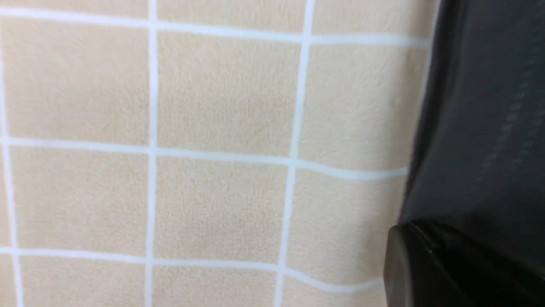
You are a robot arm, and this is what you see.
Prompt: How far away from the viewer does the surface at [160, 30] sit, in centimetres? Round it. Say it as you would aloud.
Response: twelve centimetres

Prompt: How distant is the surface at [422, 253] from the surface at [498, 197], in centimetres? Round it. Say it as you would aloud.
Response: five centimetres

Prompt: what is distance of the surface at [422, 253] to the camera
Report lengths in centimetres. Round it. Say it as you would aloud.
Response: ten centimetres

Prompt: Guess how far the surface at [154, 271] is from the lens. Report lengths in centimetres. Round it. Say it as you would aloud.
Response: fourteen centimetres

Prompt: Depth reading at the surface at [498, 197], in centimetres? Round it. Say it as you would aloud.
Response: thirteen centimetres

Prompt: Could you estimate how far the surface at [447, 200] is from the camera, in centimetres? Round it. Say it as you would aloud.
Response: thirteen centimetres

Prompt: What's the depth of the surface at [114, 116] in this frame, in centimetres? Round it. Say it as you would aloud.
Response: twelve centimetres

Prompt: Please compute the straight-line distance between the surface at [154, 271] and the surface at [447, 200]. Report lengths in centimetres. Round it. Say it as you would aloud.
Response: ten centimetres

